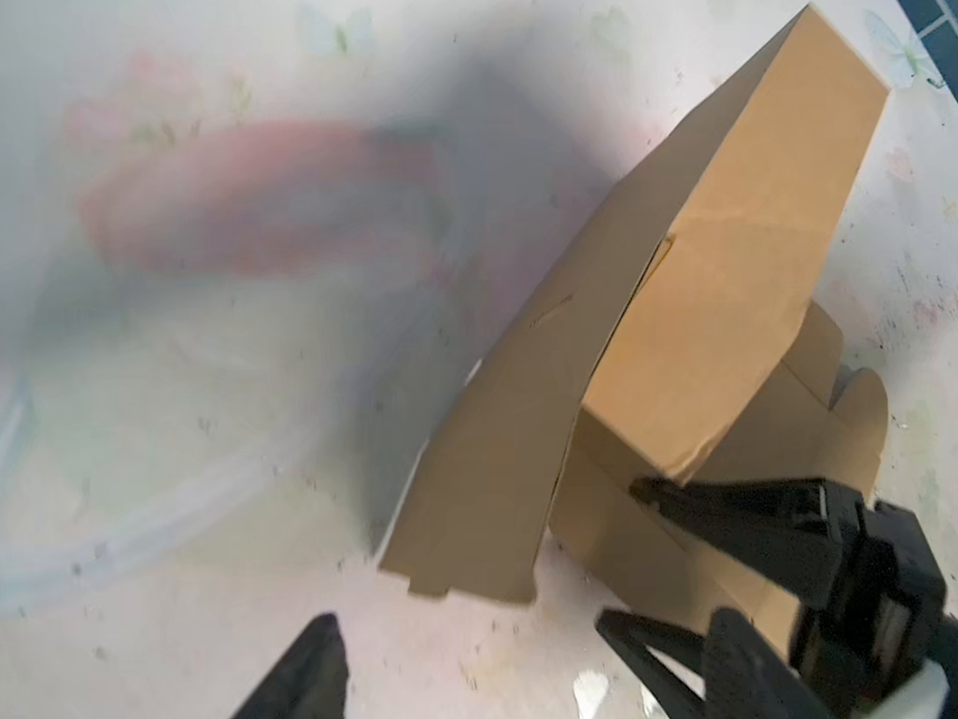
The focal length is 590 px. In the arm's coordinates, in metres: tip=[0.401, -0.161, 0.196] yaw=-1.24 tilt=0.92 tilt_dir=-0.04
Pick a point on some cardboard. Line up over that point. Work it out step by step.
Cardboard: at (658, 326)
Spot straight below the gripper: (340, 562)
Offset right in the picture ≈ 0.065 m
Offset up in the picture ≈ 0.066 m
Picture right, in the arm's axes = (cos(yaw), sin(yaw)) = (cos(-1.24), sin(-1.24)) = (0.325, -0.946)
Picture up, in the arm's axes = (-sin(yaw), cos(yaw)) = (0.946, 0.325)
Move = offset right * picture right + offset up * picture up = 0.065 * (0.325, -0.946) + 0.066 * (0.946, 0.325) = (0.084, -0.040) m
Goal = tip + move = (0.401, -0.161) + (0.084, -0.040) = (0.485, -0.201) m
Length of the move = sqrt(0.084^2 + (-0.040)^2) = 0.093 m
Lined up already (within 0.02 m)? 0.093 >= 0.02, so no
